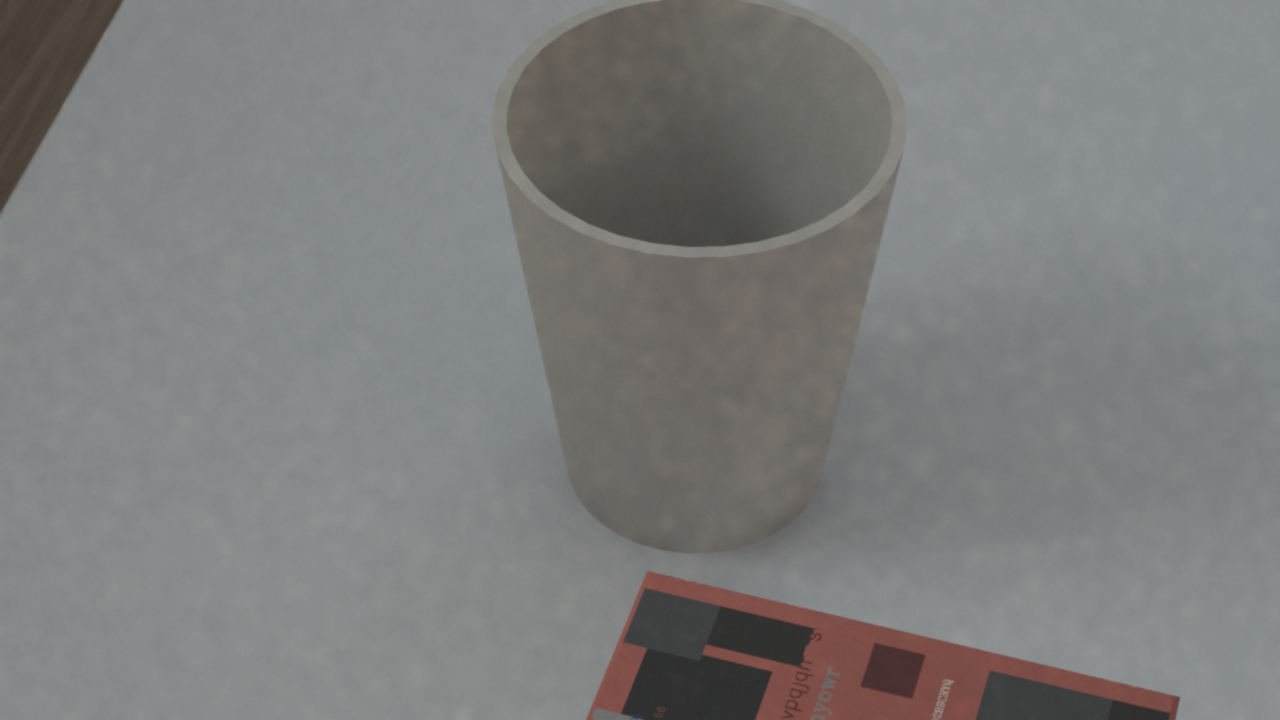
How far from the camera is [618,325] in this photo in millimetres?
558

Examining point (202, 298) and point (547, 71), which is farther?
point (202, 298)

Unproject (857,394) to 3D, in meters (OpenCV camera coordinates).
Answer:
(0.051, 0.008, 0.652)

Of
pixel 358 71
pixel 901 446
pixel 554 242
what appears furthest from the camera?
pixel 358 71

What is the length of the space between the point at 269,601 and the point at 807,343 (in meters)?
0.14

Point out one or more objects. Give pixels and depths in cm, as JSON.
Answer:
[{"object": "cup", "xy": [697, 335], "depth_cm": 55.5}]

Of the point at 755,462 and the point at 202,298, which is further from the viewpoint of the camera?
the point at 202,298

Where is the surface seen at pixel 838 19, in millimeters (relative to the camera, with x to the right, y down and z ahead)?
(54, -93, 753)

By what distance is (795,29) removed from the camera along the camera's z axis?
0.59 metres

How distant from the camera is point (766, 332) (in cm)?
55.8

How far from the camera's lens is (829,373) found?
58.7 cm

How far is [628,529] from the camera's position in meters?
0.62

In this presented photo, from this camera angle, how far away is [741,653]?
0.35 m

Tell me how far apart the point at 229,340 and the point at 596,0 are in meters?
0.16

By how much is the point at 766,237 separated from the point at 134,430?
15.4cm

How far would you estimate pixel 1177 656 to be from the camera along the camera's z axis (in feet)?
1.96

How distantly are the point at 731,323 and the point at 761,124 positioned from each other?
0.239ft

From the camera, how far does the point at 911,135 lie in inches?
28.28
